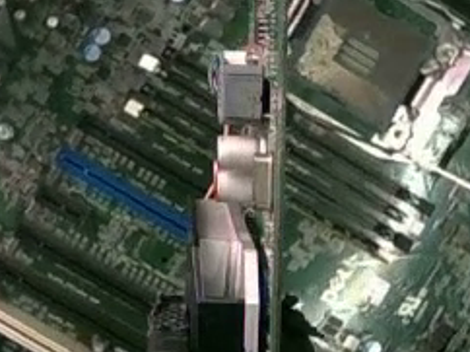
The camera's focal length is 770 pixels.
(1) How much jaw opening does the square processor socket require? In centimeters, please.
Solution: I'd say 5.8 centimeters.
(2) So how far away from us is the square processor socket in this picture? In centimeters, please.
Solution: It's about 37.4 centimeters away.
